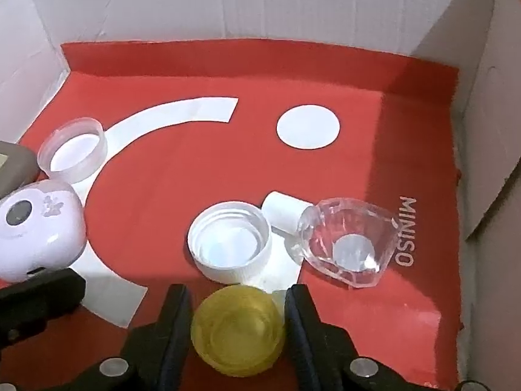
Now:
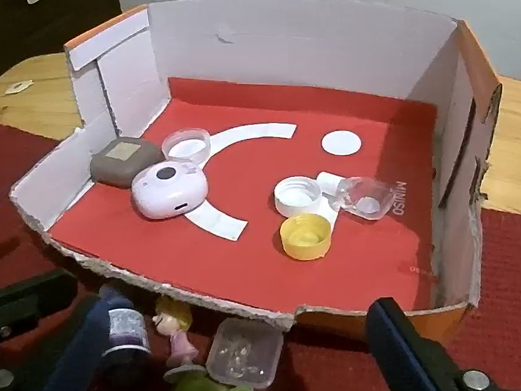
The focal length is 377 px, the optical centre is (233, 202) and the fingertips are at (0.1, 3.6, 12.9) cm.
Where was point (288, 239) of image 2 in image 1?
[210, 337]
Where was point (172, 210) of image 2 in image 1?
[26, 277]
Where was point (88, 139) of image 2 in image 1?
out of view
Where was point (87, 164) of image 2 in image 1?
out of view
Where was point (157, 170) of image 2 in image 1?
[9, 206]
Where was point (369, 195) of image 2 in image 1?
[356, 231]
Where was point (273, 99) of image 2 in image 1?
[205, 61]
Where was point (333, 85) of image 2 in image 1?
[295, 35]
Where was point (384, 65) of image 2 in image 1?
[376, 2]
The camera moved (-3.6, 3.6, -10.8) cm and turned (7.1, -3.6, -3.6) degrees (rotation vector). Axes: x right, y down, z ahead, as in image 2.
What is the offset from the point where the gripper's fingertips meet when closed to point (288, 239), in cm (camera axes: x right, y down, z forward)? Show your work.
In image 1: (210, 337)
Lens distortion: small
Corrected for the turn = (210, 337) rotated by (-7.1, 3.6, 3.6) degrees = (223, 391)
Shift in y = 391 - 239 = 152 px
Pixels from centre = 391 - 202 = 189 px
Depth = (focal length · move down - pixels from centre · move ahead) / shift = (377 · 3.6 - 189 · (-10.8)) / 152 = (1357.2 - (-2041.2)) / 152 = 3398.4 / 152 = 22.4 cm
Right of the camera = (x - centre x) · depth / focal length = (288 - 233) · 22.4 / 377 = 3.3 cm
Down from the camera = (y - centre y) · depth / focal length = (239 - 202) · 22.4 / 377 = 2.2 cm
Offset = (right, down, depth) - fingertips = (3.3, 2.2, 22.4) - (0.1, 3.6, 12.9) = (3.2, -1.4, 9.5) cm
If I closed now, would that point be between the fingertips? no
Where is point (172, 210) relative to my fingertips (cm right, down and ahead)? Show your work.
In image 1: (26, 277)
Lens distortion: too large to triangulate
Depth by eye ≈ 24.8 cm
Right of the camera = (x - centre x) · depth / focal length = (172 - 233) · 24.8 / 377 = -4.0 cm
Down from the camera = (y - centre y) · depth / focal length = (210 - 202) · 24.8 / 377 = 0.5 cm
Offset = (right, down, depth) - fingertips = (-4.0, 0.5, 24.8) - (0.1, 3.6, 12.9) = (-4.1, -3.1, 11.9) cm
If I closed now, would that point be between the fingertips? no
